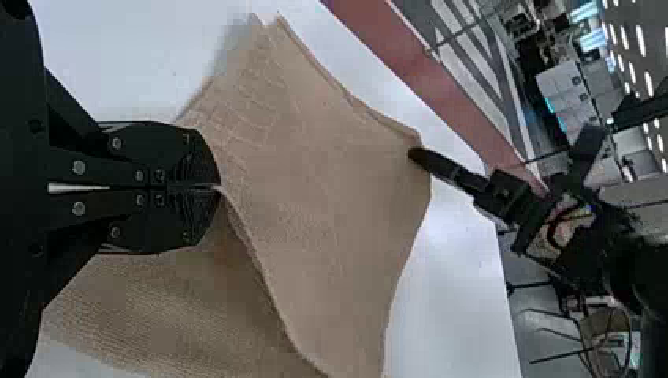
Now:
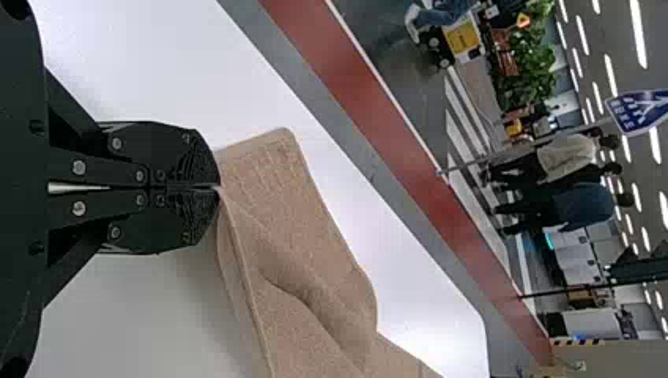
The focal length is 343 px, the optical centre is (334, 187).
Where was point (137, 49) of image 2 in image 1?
out of view
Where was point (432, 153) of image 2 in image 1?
[419, 32]
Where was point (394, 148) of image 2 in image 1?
[377, 31]
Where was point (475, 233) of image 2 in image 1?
[475, 112]
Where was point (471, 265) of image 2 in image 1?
[473, 139]
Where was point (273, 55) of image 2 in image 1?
out of view
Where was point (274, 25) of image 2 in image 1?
out of view
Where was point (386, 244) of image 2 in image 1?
[371, 85]
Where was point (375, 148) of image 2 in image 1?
[356, 34]
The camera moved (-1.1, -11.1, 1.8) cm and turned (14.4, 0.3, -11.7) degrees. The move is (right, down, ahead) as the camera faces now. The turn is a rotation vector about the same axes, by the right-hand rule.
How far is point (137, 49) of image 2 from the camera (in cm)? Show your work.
In image 1: out of view, so can't triangulate
Depth by eye ≈ 32.8 cm
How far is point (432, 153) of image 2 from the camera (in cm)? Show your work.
In image 1: (419, 32)
Lens distortion: small
Corrected for the turn = (419, 32) rotated by (-14.4, -0.3, 11.7) degrees = (430, 145)
Shift in y = 145 − 153 = -8 px, too small to triangulate
Depth by eye ≈ 374.0 cm
